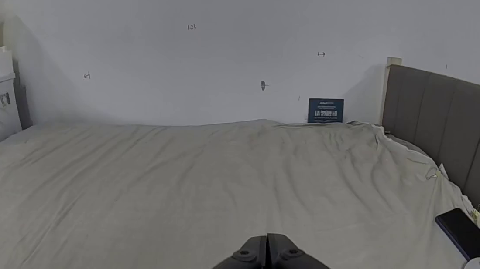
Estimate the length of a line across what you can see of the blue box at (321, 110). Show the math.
Actual span: about 17.7 cm
Edge pixels: (308, 110), (343, 110)
Apparent span = 343 - 308 = 35 px
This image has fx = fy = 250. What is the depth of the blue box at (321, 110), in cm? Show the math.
Distance from the camera = focal length * actual span / apparent span = 250 * 17.7 / 35 = 126.4 cm
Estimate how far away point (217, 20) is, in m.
1.056
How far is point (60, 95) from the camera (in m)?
1.131
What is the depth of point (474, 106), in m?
0.508
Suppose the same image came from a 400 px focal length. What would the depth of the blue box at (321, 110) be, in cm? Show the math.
Distance from the camera = focal length * actual span / apparent span = 400 * 17.7 / 35 = 202.3 cm
